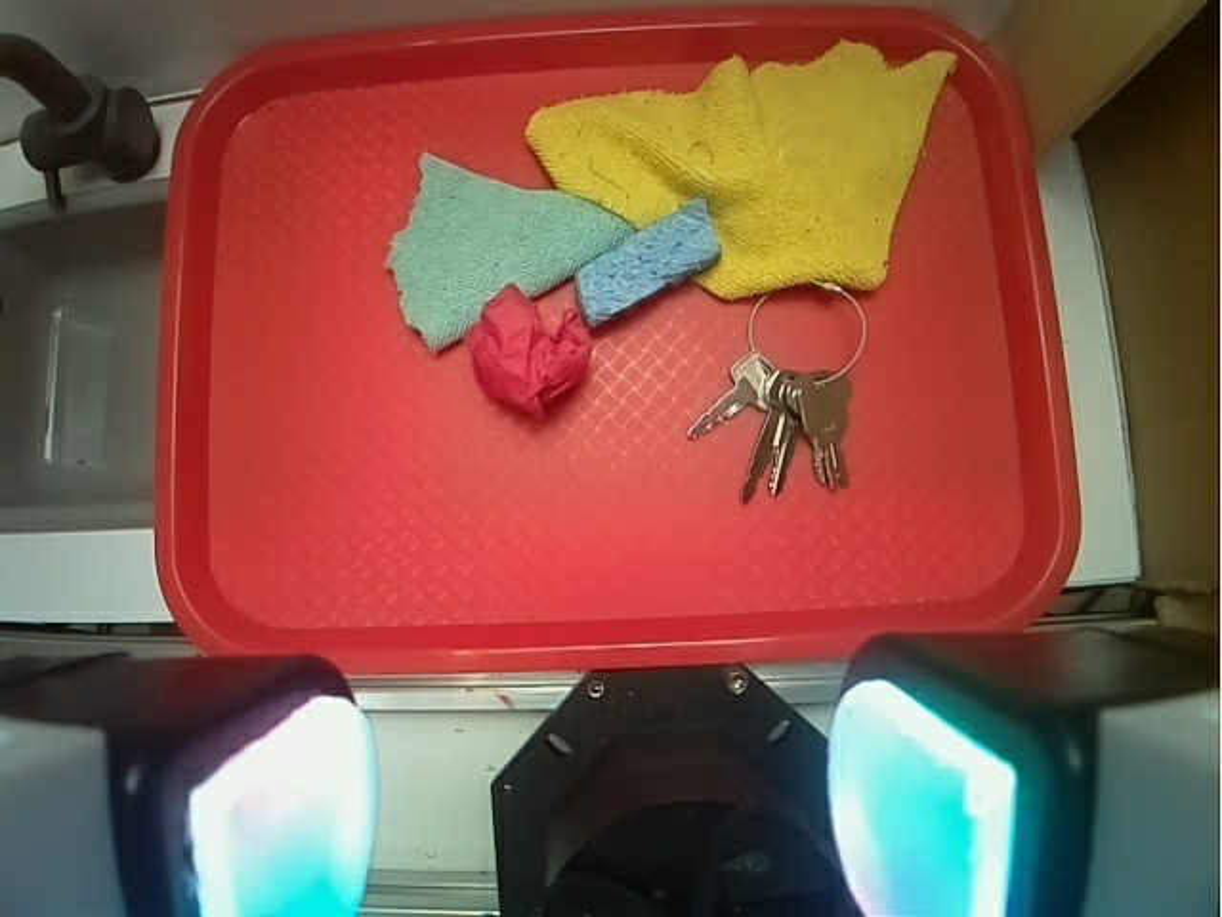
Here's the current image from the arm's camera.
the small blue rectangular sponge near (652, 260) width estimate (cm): 2.7
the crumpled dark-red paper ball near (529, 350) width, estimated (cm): 5.2
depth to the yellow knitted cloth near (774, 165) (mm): 265
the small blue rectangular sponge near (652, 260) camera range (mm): 267
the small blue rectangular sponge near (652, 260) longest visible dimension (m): 0.065
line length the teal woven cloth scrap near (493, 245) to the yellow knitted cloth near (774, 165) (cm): 12.8
